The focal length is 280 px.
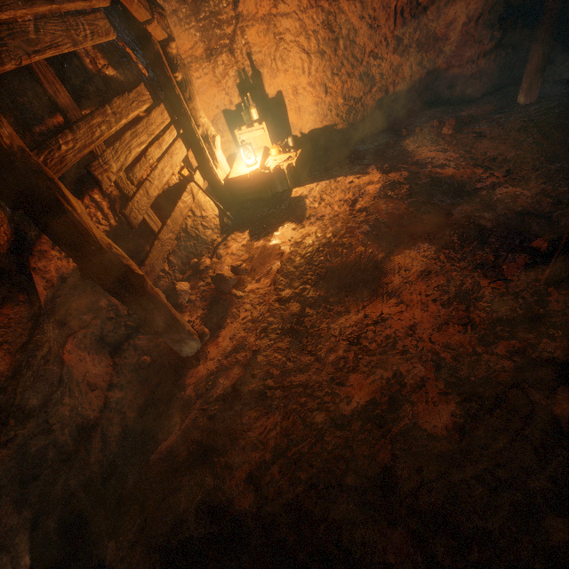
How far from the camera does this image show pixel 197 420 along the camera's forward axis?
112 inches

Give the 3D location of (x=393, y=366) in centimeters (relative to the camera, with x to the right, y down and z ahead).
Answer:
(102, 77, 267)

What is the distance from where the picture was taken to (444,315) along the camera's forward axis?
296cm

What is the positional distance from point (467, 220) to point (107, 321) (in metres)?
4.80

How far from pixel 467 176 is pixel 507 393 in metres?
3.49

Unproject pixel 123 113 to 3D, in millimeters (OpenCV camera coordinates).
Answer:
(-1856, -1968, 3271)

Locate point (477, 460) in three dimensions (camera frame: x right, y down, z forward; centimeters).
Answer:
(136, 123, 200)

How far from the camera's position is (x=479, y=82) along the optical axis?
18.6 ft

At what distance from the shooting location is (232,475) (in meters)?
2.38

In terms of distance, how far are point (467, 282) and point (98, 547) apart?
4.25 meters

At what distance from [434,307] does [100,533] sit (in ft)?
12.4

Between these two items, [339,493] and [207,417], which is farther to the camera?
[207,417]

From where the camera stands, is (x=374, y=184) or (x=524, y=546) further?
(x=374, y=184)

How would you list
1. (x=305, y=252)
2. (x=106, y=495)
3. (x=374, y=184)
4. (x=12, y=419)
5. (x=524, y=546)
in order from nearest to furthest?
(x=524, y=546) < (x=12, y=419) < (x=106, y=495) < (x=305, y=252) < (x=374, y=184)

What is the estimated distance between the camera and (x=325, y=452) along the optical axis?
2320 mm

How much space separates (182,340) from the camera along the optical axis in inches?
132

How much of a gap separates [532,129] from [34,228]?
22.5 ft

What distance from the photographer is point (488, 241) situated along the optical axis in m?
3.39

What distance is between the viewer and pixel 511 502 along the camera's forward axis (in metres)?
1.80

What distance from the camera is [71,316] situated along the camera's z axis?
128 inches

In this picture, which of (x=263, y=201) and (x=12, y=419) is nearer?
(x=12, y=419)

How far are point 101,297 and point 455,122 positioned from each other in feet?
21.5

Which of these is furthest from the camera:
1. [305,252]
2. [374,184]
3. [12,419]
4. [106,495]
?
[374,184]
